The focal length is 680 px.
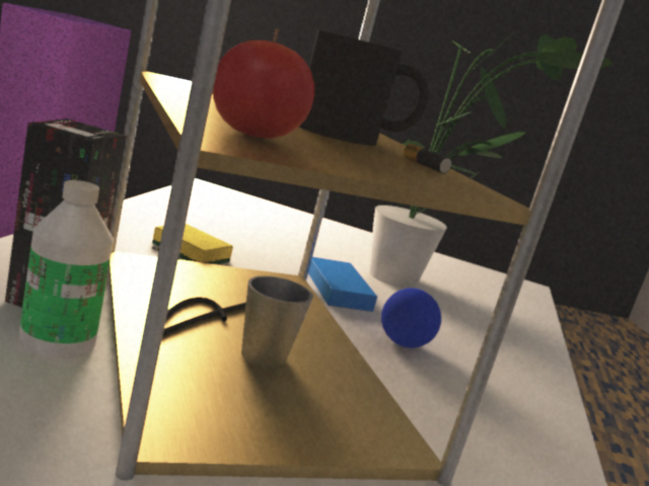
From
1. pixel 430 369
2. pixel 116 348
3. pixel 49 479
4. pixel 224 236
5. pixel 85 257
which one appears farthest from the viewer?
pixel 224 236

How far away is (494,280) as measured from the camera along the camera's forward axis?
4.080 ft

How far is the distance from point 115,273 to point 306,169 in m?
0.430

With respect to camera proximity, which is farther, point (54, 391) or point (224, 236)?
point (224, 236)

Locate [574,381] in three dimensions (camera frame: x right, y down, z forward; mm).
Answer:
(317, 176, 882)

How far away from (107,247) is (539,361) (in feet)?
1.931

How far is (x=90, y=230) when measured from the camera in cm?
59.6

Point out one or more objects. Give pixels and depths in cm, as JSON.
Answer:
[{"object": "cup", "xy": [273, 319], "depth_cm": 65.2}, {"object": "battery", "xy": [427, 158], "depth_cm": 60.7}, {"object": "sponge", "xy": [199, 246], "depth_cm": 92.9}]

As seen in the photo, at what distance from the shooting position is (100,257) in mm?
604

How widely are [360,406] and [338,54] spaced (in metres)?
0.329

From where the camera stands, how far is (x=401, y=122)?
0.666 meters

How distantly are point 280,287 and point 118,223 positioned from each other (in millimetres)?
269

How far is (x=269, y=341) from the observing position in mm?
662

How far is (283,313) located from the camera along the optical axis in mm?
651

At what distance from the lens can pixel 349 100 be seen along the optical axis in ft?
2.077

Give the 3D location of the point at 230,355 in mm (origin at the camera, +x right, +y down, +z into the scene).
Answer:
(-94, 113, 680)

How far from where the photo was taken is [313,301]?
0.884m
